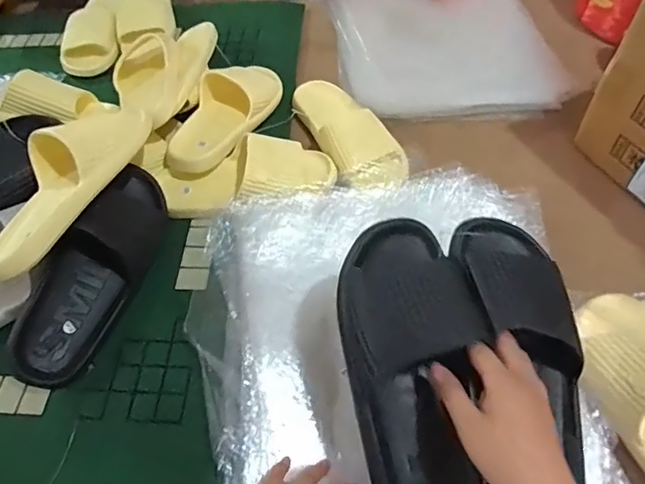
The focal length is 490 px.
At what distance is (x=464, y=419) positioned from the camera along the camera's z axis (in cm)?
37.0

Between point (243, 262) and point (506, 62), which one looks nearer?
point (243, 262)

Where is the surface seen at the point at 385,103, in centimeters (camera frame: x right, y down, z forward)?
(9.4, -20.9, 72.1)

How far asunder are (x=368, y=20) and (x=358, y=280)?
1.976ft

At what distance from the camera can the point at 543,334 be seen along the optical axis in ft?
1.337

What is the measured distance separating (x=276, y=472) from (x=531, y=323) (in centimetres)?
25.9

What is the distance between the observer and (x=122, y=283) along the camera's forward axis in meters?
0.565

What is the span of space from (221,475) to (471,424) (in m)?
0.244

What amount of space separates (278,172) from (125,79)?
0.954ft

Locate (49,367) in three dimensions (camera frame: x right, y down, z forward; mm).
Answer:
(-284, 129, 509)

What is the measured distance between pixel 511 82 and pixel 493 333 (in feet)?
1.666

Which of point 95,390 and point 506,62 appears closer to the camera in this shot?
point 95,390

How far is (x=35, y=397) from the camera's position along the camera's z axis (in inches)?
20.53

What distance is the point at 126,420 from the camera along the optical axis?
0.508 m

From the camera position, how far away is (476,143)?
0.720m

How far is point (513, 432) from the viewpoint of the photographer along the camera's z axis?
361mm

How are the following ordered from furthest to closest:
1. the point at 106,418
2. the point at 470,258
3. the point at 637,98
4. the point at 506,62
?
the point at 506,62, the point at 637,98, the point at 106,418, the point at 470,258

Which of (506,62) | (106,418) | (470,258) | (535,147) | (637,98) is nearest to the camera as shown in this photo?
(470,258)

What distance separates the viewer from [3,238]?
50.1 cm

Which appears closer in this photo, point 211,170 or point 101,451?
point 101,451

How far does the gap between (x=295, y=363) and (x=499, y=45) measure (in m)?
0.634

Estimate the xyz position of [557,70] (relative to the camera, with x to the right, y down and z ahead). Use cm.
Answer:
(37.0, -27.2, 76.4)

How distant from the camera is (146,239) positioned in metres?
0.584
